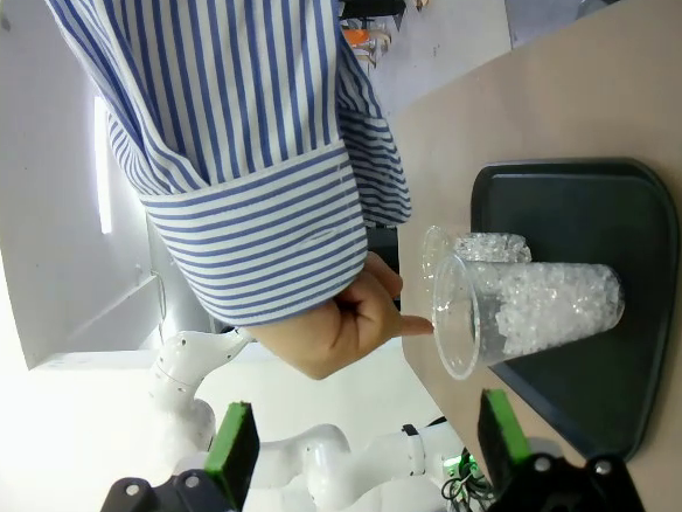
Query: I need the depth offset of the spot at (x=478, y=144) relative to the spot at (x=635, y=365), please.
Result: Roughly 28.9 centimetres.
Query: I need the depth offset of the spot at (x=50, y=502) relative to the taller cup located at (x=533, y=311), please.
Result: Roughly 68.5 centimetres.
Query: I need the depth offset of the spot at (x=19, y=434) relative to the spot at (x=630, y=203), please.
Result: Roughly 67.8 centimetres.
